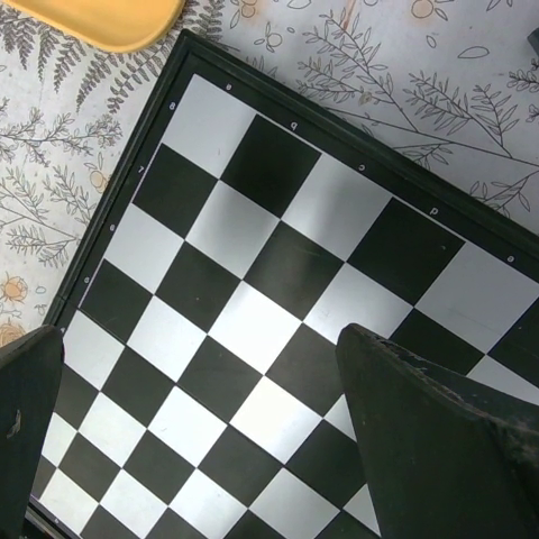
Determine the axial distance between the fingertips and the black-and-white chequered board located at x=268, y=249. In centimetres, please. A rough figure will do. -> 8
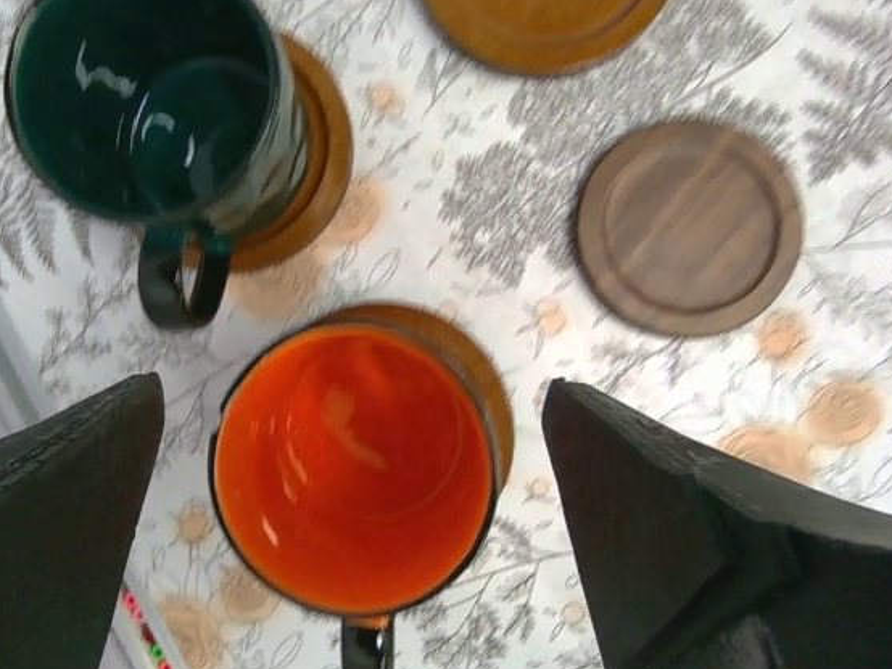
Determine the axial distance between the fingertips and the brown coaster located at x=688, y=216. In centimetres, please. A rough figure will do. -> 13
